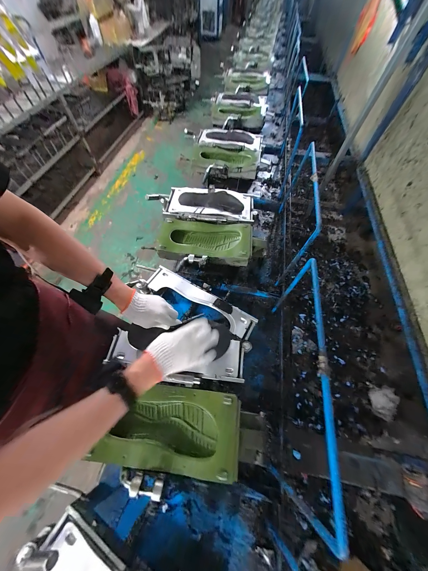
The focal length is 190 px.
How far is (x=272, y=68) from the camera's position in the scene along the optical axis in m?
1.53

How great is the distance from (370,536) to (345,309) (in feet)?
4.35

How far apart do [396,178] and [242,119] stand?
1.03 metres

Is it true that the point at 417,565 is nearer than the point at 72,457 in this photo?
No

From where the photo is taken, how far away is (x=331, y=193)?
7.511 feet

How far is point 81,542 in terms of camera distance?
0.38 meters

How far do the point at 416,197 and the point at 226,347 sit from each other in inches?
51.76

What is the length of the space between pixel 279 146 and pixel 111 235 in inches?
68.70

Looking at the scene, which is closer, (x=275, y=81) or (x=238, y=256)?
(x=238, y=256)

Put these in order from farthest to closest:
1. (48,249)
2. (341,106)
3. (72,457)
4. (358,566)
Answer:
(341,106) → (358,566) → (48,249) → (72,457)

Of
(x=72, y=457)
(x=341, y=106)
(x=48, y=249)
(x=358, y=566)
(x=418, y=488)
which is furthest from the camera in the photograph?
(x=341, y=106)

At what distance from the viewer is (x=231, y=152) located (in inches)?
43.61

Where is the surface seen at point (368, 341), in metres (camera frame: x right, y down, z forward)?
(1.230, 0.442, 1.521)

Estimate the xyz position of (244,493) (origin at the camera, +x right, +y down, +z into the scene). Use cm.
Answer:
(8.3, 56.3, 51.8)

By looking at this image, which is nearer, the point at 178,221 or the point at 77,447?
the point at 77,447

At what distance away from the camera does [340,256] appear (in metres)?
1.87

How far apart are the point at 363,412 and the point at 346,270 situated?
115.2 cm

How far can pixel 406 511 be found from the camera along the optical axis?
1034mm

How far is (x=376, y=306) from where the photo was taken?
1659 millimetres

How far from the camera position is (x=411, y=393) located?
129.6 cm

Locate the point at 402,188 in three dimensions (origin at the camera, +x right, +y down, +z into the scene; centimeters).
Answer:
(109.6, -56.6, 111.4)

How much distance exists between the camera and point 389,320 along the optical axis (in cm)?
160.7

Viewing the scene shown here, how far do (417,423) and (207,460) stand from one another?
4.879 feet
